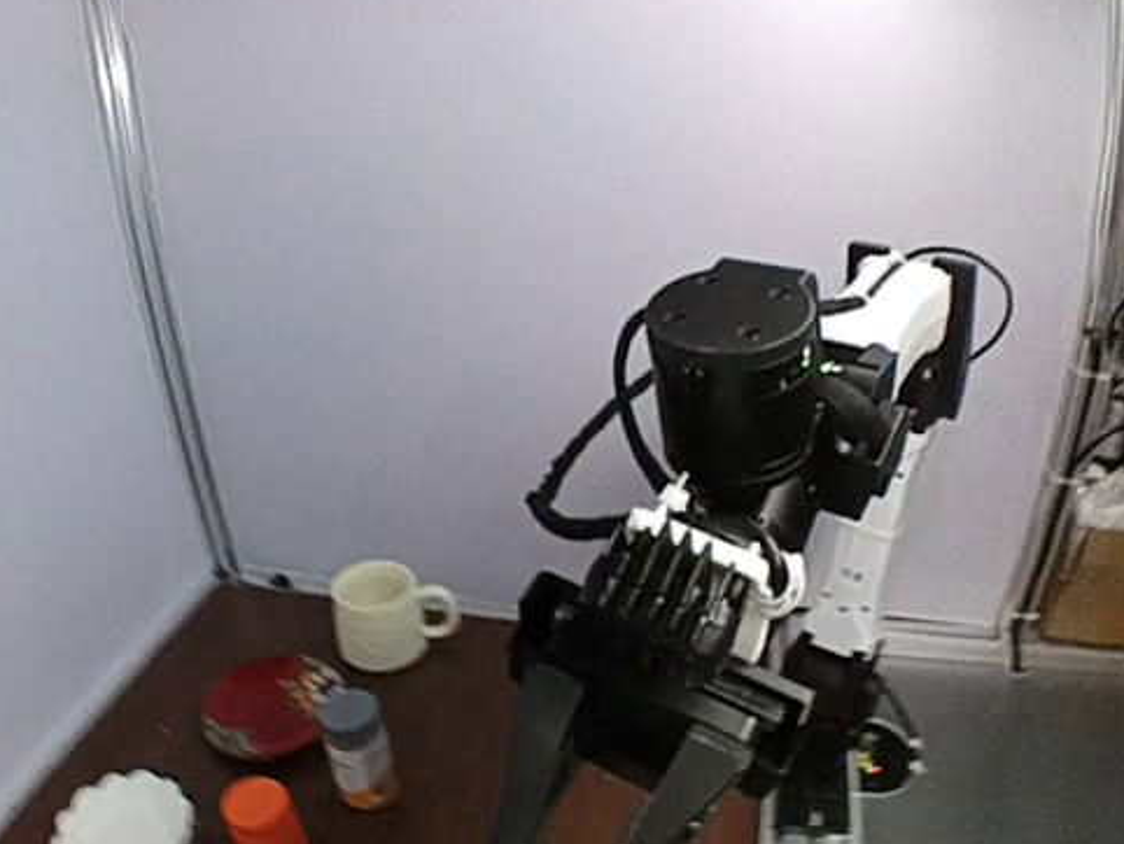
Is the mug at (381, 602) narrow enough to go between the gripper's fingers at their full opening of 8 cm? Format: JSON

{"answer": false}

Tell me whether the orange bottle at (262, 812) has to head closer to the camera or farther from the camera to reach the mug at (381, 602). Format: JSON

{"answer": "farther"}

relative to the white bowl at (127, 828), is the mug at (381, 602) down or up in the photo
Format: JSON

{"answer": "up"}

Horizontal position check: is the white bowl at (127, 828) right or left of the mug at (381, 602) in the image? Format: JSON

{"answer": "left"}

Toward the orange bottle at (262, 812) in the image: is the mug at (381, 602) moved up or down? Format: JSON

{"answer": "down"}

